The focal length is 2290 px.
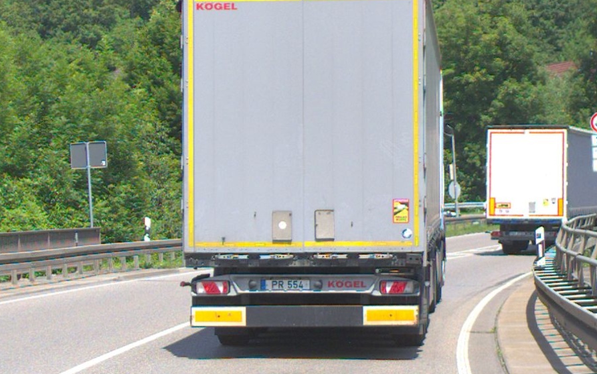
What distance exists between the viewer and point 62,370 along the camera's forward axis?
872 inches

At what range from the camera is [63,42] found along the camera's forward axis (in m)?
61.1

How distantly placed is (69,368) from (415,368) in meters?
3.40

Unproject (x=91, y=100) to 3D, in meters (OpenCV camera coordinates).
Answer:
(-5.38, -2.24, 59.57)

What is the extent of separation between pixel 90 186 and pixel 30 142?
2.20 metres

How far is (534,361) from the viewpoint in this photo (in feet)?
74.5

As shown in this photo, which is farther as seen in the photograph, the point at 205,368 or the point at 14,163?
the point at 14,163

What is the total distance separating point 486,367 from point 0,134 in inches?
1343

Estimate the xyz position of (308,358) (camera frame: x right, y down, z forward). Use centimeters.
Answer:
(10, 178, 2384)

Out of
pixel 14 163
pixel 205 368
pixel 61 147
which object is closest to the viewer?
pixel 205 368

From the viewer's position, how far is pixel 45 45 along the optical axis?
60027 mm

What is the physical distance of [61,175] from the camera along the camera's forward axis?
5680cm

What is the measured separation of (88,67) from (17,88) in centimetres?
542

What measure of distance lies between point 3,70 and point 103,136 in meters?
4.40

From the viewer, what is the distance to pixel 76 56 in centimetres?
6101

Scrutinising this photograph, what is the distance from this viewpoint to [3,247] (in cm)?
4484

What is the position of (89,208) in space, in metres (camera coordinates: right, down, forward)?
(-5.31, 0.55, 58.13)

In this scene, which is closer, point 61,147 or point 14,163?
point 14,163

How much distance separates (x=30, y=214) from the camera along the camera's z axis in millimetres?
54799

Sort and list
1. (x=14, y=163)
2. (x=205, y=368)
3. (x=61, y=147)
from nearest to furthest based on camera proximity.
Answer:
(x=205, y=368), (x=14, y=163), (x=61, y=147)

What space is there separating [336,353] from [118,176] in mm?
35431

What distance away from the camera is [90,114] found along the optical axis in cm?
6007
